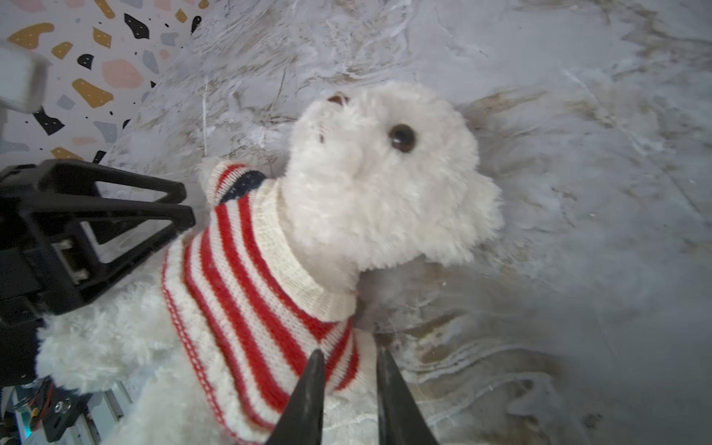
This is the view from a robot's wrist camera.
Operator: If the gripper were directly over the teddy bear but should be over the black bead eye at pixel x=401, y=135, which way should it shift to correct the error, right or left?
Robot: right
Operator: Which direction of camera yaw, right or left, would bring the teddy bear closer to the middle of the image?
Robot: left
